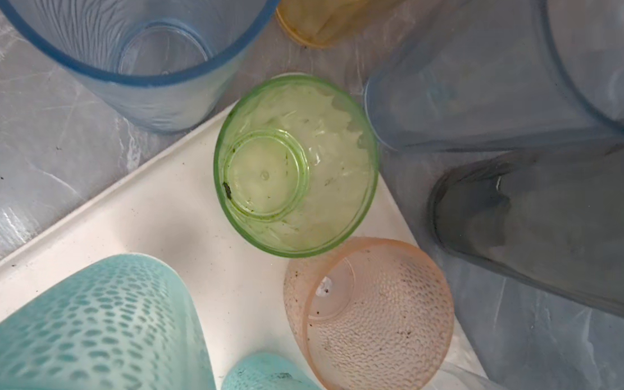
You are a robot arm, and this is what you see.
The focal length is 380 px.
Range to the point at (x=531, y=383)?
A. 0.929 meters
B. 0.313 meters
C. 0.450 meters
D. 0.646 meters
B.
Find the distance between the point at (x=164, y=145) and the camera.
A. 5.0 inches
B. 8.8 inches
B.
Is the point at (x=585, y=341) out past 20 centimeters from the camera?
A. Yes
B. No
A.
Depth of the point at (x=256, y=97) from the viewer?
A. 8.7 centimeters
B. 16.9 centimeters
B.
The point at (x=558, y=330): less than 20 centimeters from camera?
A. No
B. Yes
A.
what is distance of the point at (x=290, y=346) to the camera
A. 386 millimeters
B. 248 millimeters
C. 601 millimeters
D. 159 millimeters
B.
